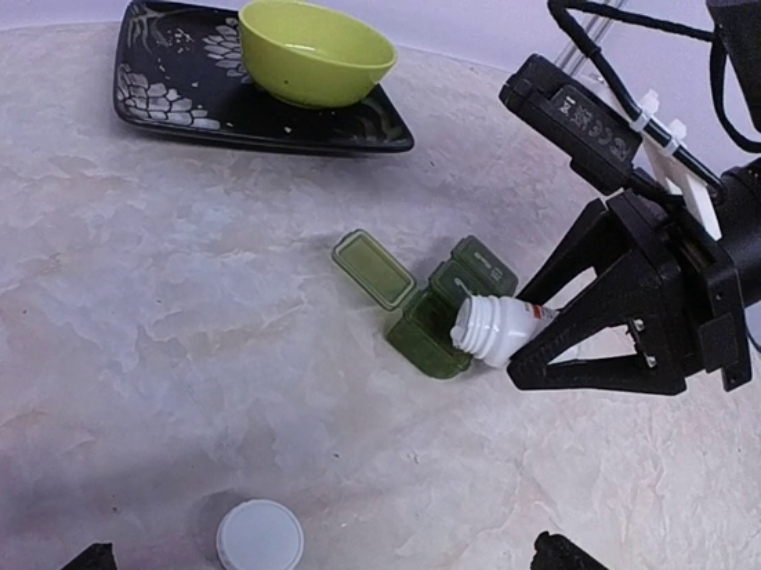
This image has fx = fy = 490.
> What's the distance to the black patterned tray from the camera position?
28.5 centimetres.
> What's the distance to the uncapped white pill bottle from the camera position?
20.3 centimetres.
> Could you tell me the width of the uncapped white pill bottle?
3.4 centimetres.
